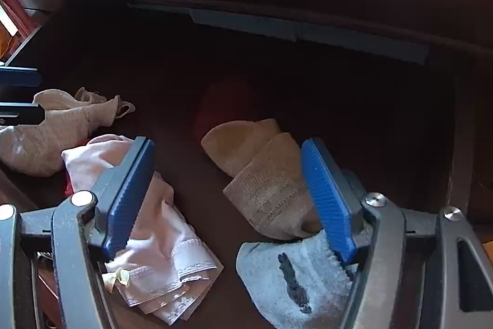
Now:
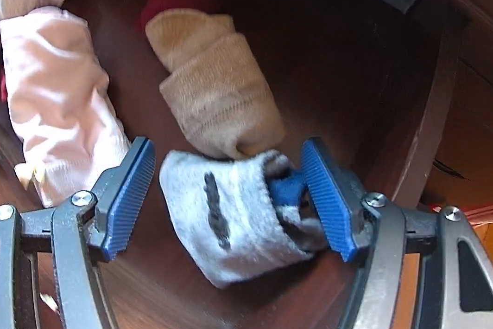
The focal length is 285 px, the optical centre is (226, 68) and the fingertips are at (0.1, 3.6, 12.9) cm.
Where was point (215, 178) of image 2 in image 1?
[287, 257]
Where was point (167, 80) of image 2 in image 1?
[229, 184]
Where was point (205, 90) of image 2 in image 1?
[266, 186]
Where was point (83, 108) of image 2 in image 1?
[154, 219]
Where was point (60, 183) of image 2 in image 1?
[145, 285]
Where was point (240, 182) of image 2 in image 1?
[311, 255]
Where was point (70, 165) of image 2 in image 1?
[151, 269]
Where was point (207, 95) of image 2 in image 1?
[268, 190]
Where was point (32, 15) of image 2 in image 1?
[92, 144]
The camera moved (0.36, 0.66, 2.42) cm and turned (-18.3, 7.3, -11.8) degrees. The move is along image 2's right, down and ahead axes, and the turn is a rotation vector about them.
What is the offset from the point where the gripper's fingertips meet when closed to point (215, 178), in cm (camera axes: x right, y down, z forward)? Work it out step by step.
Same point in image 1: (287, 257)
Lens distortion: too large to triangulate
Depth by eye ≈ 12.7 cm
Right of the camera ≈ -0.5 cm
Down from the camera ≈ 5.2 cm
Offset = (right, down, depth) - fingertips = (-0.5, 5.2, 12.7) - (0.1, 3.6, 12.9) = (-0.6, 1.6, -0.2) cm
Would the fingertips close on that exact spot? maybe
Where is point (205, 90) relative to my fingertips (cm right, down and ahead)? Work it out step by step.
Same point in image 1: (266, 186)
Lens distortion: small
With the camera's turn undone = (266, 186) rotated by (18.3, -7.3, 11.8) degrees = (214, 91)
Disparity in x = 214 - 205 = 9 px, too small to triangulate
Depth by eye ≈ 14.1 cm
Right of the camera = (x - centre x) · depth / focal length = (205 - 226) · 14.1 / 285 = -1.0 cm
Down from the camera = (y - centre y) · depth / focal length = (90 - 68) · 14.1 / 285 = 1.1 cm
Offset = (right, down, depth) - fingertips = (-1.0, 1.1, 14.1) - (0.1, 3.6, 12.9) = (-1.1, -2.5, 1.2) cm
Would the fingertips close on that exact spot? no
